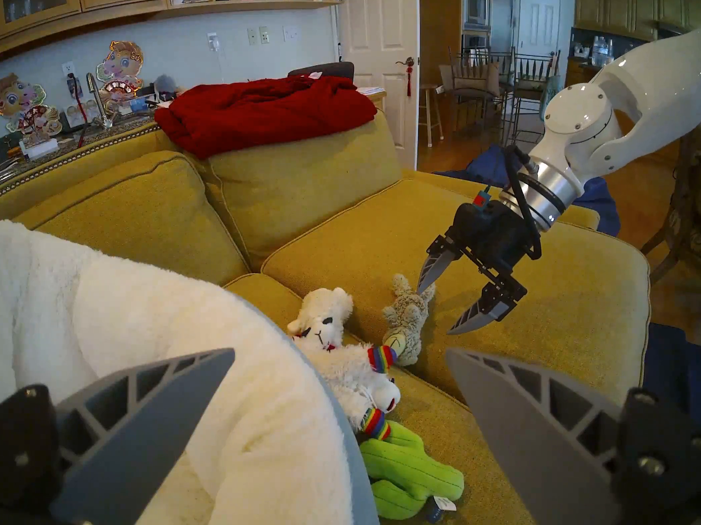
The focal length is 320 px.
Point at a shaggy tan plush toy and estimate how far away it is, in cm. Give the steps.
Position in the image: (405, 315)
Edge pixels: (383, 315), (423, 325)
Size in the image = √((423 − 383)² + (325 − 315)²) = 41 px
Physical size ≈ 5.8 cm
Depth = focal length × physical size ÷ size in the image = 320 × 5.8 ÷ 41 = 45.3 cm
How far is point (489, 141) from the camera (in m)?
3.462
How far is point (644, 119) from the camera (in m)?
0.277
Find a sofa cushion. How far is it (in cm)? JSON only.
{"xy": [269, 192], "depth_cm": 72.7}
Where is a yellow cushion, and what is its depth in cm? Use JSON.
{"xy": [144, 210], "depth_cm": 55.3}
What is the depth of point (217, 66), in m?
1.918
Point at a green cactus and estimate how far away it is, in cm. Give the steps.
Position in the image: (408, 476)
Edge pixels: (392, 421), (424, 504)
Size in the image = √((424 − 392)² + (504 − 421)²) = 89 px
Physical size ≈ 8.7 cm
Depth = focal length × physical size ÷ size in the image = 320 × 8.7 ÷ 89 = 31.3 cm
